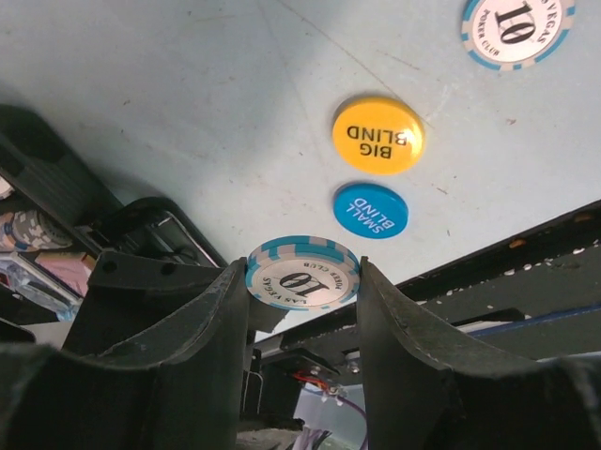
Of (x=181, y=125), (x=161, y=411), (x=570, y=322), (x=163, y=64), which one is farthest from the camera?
(x=570, y=322)

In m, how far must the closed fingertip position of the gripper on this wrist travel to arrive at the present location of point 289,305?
0.01

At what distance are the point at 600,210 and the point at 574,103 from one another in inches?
3.18

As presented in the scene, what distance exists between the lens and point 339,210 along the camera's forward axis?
0.27 metres

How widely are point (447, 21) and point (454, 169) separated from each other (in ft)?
0.28

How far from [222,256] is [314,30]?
0.810 feet

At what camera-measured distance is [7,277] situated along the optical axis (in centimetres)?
41.7

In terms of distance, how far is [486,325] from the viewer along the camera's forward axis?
1.108ft

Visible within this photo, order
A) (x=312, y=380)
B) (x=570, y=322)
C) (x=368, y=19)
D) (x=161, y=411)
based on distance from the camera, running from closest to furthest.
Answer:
(x=161, y=411) → (x=368, y=19) → (x=570, y=322) → (x=312, y=380)

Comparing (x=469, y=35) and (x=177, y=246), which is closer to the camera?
(x=469, y=35)

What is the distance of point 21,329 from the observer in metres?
0.21

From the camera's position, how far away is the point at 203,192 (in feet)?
1.03

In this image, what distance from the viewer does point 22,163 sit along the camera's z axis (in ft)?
0.93

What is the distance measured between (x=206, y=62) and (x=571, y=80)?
177mm

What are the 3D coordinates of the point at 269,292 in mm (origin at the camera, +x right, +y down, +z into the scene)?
(-11, 25, 147)

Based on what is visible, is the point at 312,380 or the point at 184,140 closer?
the point at 184,140

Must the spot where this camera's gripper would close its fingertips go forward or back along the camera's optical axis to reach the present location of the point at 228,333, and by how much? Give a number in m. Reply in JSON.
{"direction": "back", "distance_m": 0.047}

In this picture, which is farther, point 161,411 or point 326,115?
point 326,115

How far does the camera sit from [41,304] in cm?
46.3

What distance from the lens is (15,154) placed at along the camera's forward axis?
0.919ft

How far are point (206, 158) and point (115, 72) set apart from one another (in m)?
0.08

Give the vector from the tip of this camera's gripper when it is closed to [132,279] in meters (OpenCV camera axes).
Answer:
(-0.086, 0.011, 0.055)

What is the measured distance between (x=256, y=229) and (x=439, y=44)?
7.96 inches

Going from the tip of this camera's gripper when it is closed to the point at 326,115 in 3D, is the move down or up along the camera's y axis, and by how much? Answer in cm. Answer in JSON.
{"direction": "up", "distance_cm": 7.7}

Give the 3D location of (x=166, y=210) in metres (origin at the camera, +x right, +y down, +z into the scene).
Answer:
(-0.108, -0.012, 0.330)

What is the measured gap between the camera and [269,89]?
22.1 centimetres

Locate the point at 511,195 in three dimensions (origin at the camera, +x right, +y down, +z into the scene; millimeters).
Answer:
(121, -17, 228)
